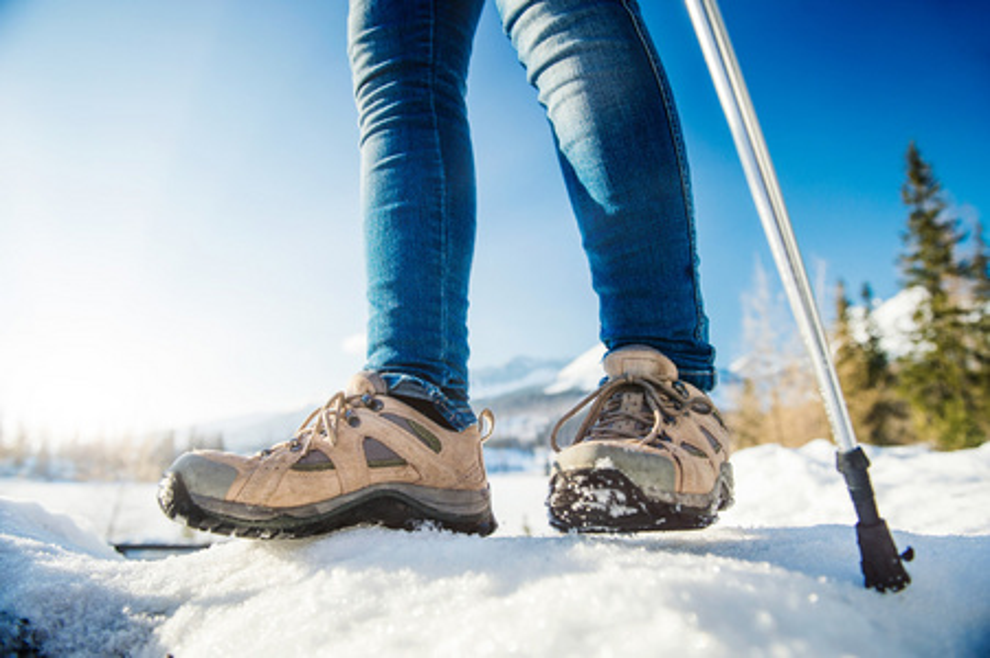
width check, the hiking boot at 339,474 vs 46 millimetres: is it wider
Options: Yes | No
Yes

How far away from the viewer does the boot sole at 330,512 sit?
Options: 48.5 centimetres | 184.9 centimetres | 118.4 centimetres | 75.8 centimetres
48.5 centimetres

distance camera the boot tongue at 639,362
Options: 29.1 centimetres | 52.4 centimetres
52.4 centimetres

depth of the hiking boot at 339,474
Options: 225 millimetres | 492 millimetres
492 millimetres

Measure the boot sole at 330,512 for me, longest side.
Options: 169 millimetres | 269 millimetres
269 millimetres

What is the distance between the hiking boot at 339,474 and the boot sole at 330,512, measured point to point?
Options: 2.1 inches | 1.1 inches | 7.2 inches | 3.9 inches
1.1 inches

